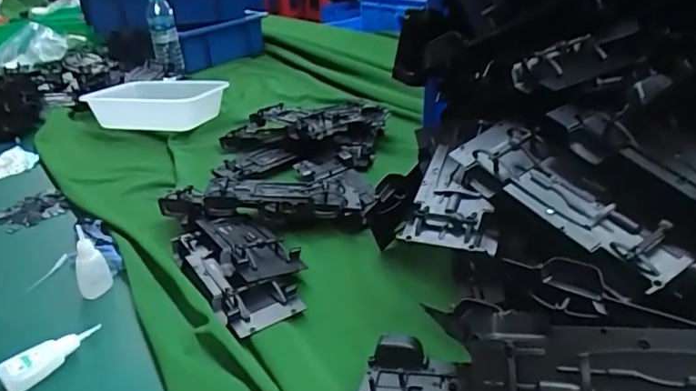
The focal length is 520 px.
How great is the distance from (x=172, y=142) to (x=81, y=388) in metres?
0.53

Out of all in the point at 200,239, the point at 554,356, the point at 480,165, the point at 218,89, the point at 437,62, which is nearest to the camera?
the point at 554,356

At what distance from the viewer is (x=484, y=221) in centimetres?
44.5

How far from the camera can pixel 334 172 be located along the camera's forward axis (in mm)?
759

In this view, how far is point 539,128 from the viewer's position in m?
0.46

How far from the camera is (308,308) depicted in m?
0.52

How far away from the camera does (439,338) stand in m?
0.51

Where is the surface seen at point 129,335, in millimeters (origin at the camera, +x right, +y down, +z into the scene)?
(-211, 136, 496)

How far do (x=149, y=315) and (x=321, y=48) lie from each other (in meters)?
1.39

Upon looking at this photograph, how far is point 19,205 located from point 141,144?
0.781 feet

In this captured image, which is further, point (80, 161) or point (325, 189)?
point (80, 161)

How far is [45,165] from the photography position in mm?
844

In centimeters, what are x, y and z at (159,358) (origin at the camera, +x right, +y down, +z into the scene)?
(-17.2, 14.9, 47.1)

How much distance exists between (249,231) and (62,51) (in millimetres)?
1273

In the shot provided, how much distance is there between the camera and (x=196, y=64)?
56.28 inches

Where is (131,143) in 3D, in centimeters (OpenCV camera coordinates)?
(-39.4, -9.5, 92.2)

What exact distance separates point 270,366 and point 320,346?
5.1 cm

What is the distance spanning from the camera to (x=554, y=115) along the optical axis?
0.42 meters

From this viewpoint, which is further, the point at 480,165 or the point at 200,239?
the point at 200,239

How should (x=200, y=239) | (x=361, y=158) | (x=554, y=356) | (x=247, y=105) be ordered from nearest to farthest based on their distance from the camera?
(x=554, y=356) < (x=200, y=239) < (x=361, y=158) < (x=247, y=105)

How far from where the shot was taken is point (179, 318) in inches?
20.00

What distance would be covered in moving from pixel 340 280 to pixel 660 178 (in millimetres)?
318

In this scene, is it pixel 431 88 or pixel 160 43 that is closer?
pixel 431 88
